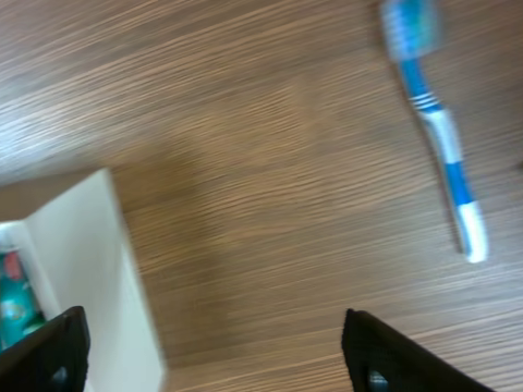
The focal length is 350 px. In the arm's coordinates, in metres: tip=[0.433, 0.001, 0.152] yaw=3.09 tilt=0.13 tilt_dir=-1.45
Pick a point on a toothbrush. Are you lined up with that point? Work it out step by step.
Toothbrush: at (413, 17)
Going straight down, the gripper lands at: (231, 178)
Gap right in the image ≈ 0.105 m
Gap up in the image ≈ 0.100 m
Image right, in the arm's axes = (cos(yaw), sin(yaw)) = (cos(3.09), sin(3.09)) = (-0.999, 0.052)
Image up, in the arm's axes = (-sin(yaw), cos(yaw)) = (-0.052, -0.999)
Move = gap right · image right + gap up · image up = 0.105 · (-0.999, 0.052) + 0.100 · (-0.052, -0.999) = (-0.110, -0.094) m
New position = tip + move = (0.433, 0.001) + (-0.110, -0.094) = (0.323, -0.093) m
Length of the move = √((-0.110)² + (-0.094)²) = 0.145 m
Lined up (within 0.02 m)? 0.145 ≥ 0.02, so no
